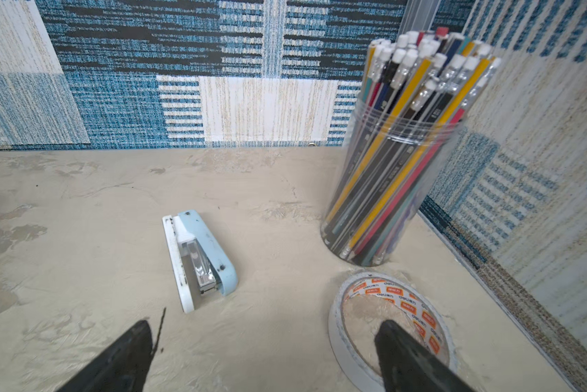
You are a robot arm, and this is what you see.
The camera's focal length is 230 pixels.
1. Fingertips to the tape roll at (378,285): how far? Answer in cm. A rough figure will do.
17
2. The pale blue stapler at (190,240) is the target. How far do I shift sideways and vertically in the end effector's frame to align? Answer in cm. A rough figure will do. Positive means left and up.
+8, -5
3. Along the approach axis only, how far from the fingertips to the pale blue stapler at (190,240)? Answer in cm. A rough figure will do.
13
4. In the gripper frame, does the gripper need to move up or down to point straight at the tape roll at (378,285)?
down
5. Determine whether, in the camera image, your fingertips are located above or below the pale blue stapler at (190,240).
below
